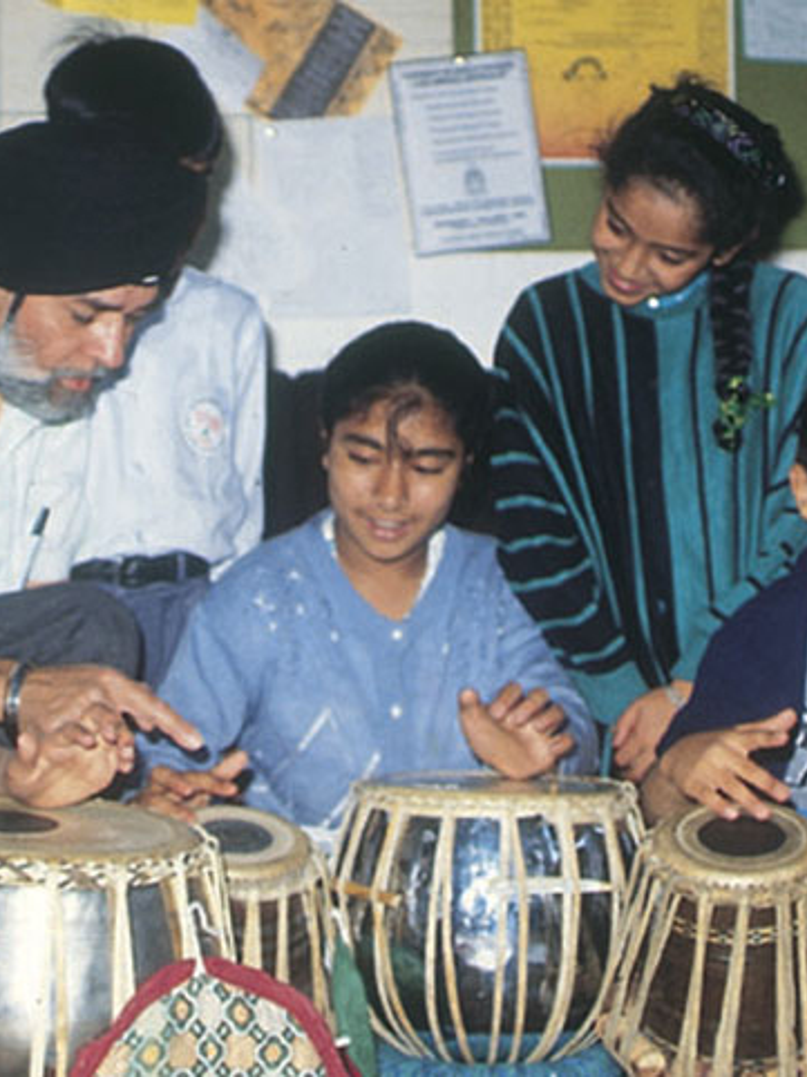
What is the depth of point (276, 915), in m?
1.805
